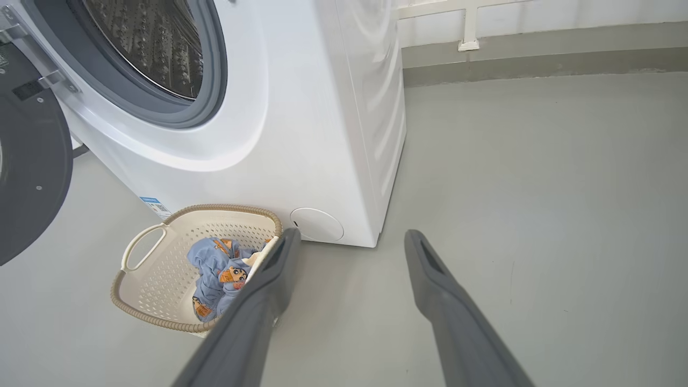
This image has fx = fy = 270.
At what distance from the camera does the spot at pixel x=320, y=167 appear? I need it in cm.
The spot at pixel x=320, y=167 sits about 37.9 cm away.
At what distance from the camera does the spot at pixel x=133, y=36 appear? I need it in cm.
The spot at pixel x=133, y=36 sits about 49.5 cm away.
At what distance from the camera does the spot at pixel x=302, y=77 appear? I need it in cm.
The spot at pixel x=302, y=77 sits about 28.7 cm away.
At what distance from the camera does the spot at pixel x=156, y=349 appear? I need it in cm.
The spot at pixel x=156, y=349 sits about 47.1 cm away.
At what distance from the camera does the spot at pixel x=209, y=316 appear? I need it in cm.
The spot at pixel x=209, y=316 sits about 46.2 cm away.
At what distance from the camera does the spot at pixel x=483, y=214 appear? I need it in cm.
The spot at pixel x=483, y=214 sits about 51.8 cm away.
